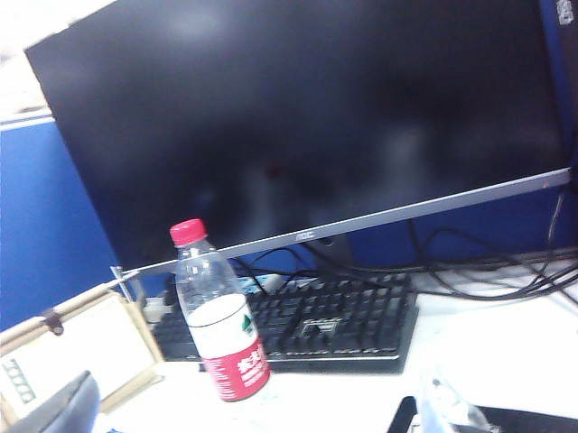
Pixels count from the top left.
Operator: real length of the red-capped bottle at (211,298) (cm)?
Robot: 19.0
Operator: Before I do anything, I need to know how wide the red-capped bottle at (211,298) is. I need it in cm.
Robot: 6.3
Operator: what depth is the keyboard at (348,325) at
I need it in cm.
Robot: 48.1
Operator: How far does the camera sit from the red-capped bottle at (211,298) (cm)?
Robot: 40.8
